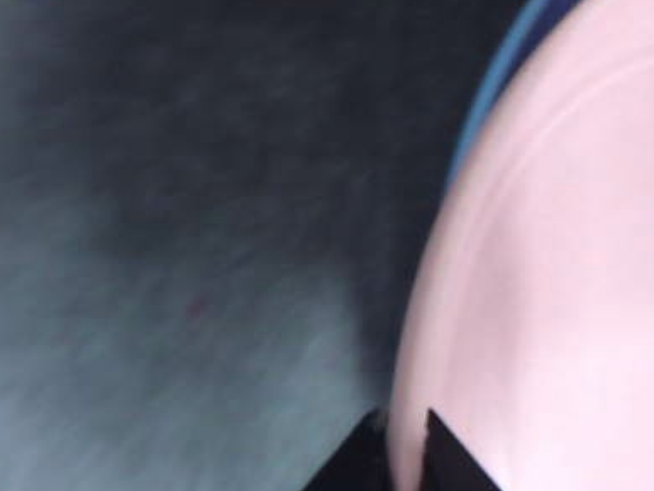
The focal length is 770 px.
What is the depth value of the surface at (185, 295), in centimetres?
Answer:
15.6
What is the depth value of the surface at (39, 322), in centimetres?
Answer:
14.9
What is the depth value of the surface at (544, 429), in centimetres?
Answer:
14.3
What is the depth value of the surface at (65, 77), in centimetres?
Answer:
14.6
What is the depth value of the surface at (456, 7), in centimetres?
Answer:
16.6
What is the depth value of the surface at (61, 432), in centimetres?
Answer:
15.2
